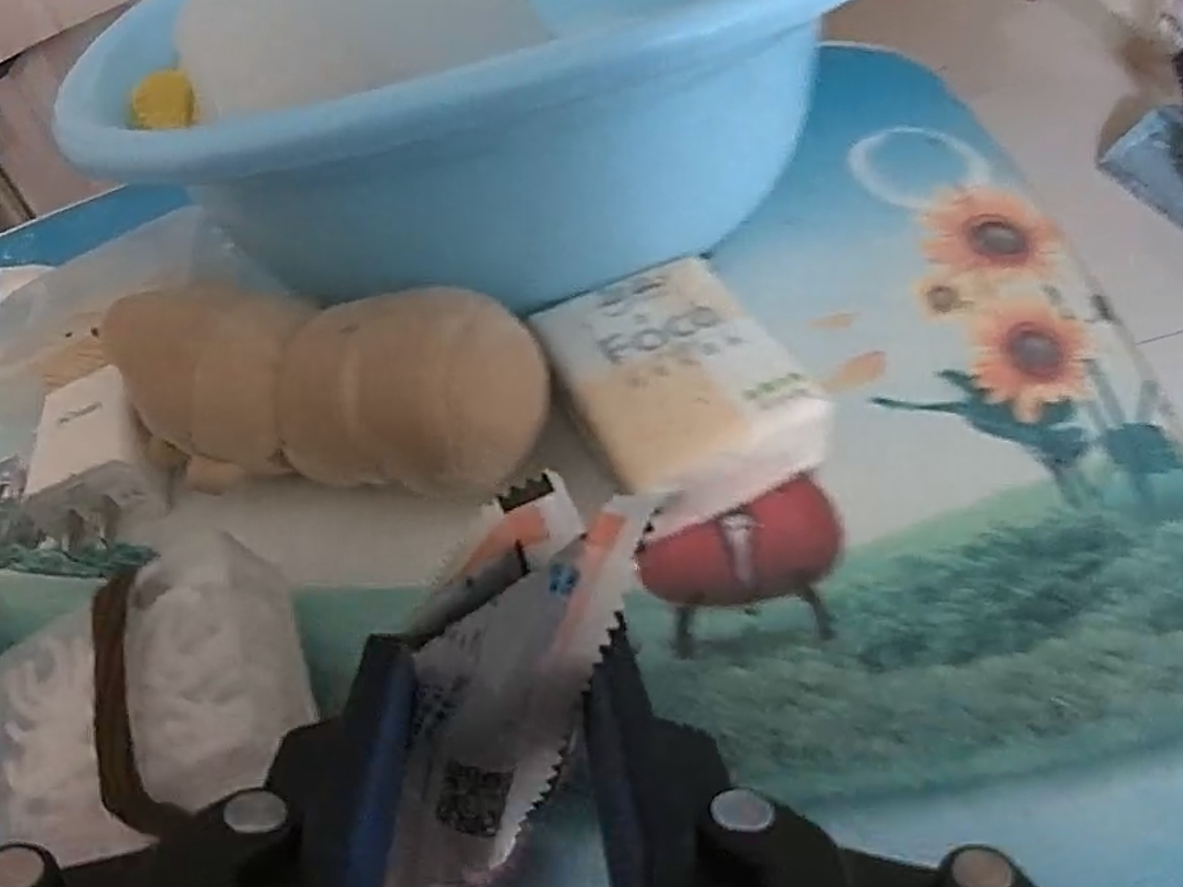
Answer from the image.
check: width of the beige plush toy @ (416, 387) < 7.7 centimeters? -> yes
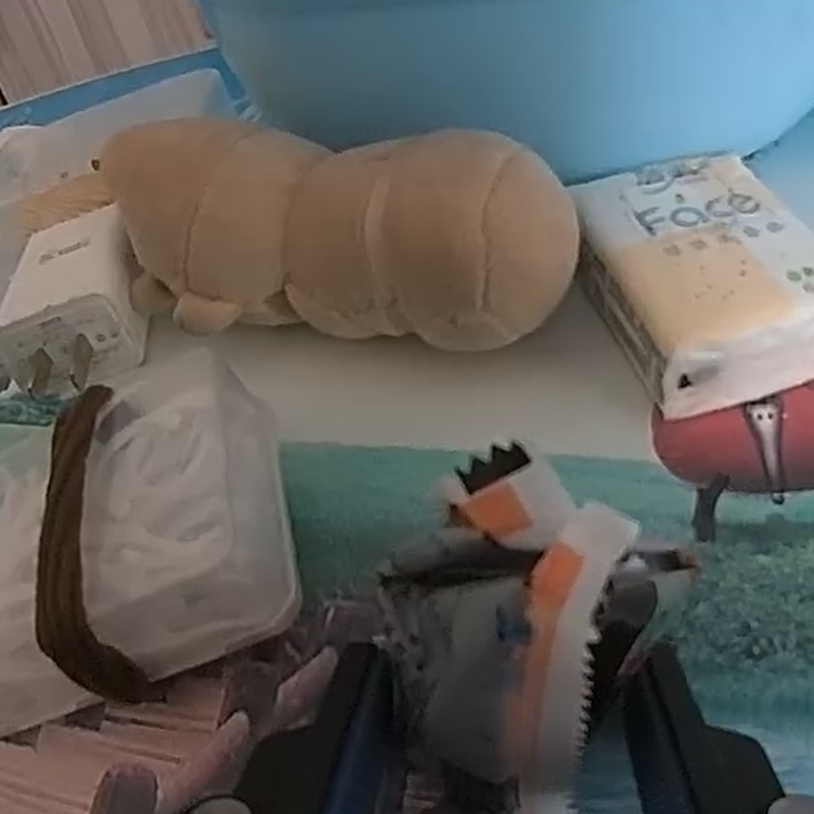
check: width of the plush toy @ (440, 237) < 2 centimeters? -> no
